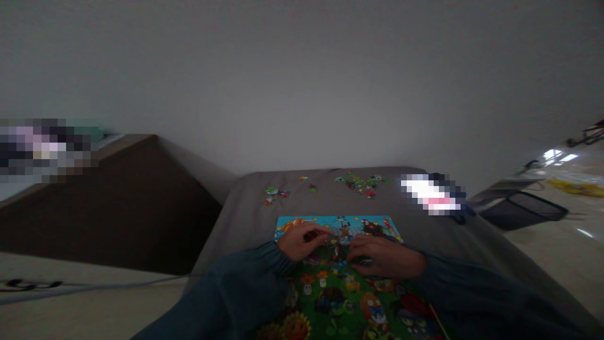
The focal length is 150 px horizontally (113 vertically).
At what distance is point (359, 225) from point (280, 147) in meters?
0.455

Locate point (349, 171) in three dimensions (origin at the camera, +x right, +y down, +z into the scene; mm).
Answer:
(164, 4, 570)

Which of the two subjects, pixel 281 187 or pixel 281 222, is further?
pixel 281 187

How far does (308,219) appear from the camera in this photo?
40.8cm

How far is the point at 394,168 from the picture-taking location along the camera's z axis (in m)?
0.588

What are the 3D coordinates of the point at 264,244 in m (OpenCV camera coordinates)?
(-0.081, 0.191, 0.294)

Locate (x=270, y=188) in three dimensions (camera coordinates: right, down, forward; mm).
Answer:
(-118, 78, 503)

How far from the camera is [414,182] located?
48.1 cm

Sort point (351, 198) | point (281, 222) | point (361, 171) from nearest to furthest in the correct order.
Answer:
1. point (281, 222)
2. point (351, 198)
3. point (361, 171)

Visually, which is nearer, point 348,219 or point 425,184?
point 348,219

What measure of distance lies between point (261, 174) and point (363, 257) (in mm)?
448

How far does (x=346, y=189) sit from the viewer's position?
496 millimetres

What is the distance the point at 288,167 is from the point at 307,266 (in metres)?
0.409

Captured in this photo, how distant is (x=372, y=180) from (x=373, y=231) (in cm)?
22.5

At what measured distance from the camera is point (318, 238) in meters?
0.303

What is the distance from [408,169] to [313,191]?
0.393 metres

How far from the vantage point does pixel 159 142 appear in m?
0.471

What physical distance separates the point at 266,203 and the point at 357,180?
0.319 metres

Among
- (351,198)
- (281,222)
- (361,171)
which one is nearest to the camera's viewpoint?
(281,222)

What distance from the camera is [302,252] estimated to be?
0.277 metres

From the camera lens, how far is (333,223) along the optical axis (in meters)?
0.392

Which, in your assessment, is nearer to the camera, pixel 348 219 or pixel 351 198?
pixel 348 219

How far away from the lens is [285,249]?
0.890ft
